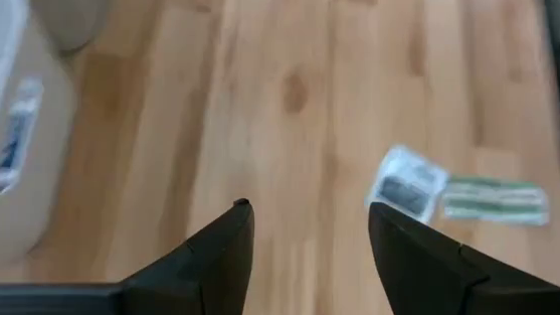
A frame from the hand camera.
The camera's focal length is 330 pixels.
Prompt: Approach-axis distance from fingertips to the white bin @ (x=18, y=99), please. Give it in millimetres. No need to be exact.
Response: Roughly 49 mm.

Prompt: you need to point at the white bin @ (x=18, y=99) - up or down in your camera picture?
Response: Up.

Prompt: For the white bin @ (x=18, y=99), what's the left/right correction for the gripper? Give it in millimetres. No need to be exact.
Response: Left 131 mm.

